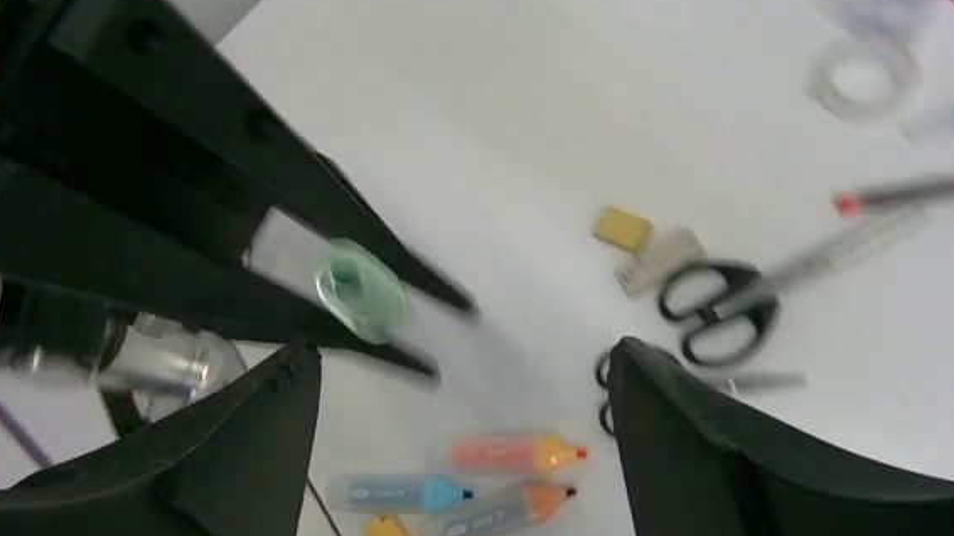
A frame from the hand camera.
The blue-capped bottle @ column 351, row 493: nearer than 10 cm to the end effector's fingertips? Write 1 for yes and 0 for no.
0
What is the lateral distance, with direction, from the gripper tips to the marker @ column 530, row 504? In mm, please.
Looks like 35 mm right.
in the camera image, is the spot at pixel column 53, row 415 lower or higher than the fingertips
In the camera image, the spot at pixel column 53, row 415 appears lower than the fingertips.
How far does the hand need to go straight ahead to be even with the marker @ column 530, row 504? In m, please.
Around 0.064 m forward.
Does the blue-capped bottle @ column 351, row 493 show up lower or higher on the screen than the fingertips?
In the 2D image, the blue-capped bottle @ column 351, row 493 appears lower than the fingertips.
